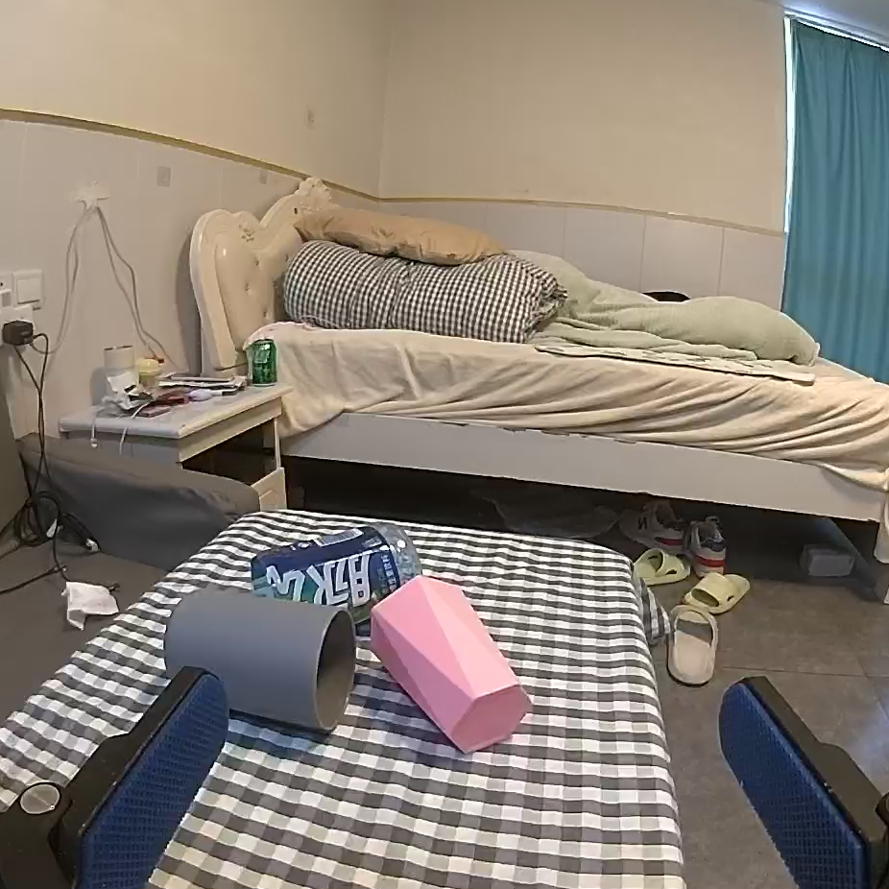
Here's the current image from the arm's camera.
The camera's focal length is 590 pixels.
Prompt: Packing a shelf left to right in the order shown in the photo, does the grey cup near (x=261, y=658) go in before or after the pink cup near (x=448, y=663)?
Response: Before.

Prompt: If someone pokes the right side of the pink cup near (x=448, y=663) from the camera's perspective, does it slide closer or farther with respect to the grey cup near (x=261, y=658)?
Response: Closer.

